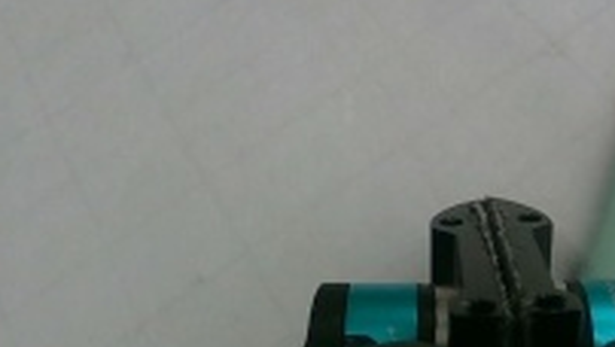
distance from camera to point column 312, row 336: 3.1 inches
depth at point column 333, row 50: 5.6 inches
closer to viewer point column 321, row 257 vs point column 284, row 25: point column 321, row 257
camera range to point column 71, row 126: 6.1 inches
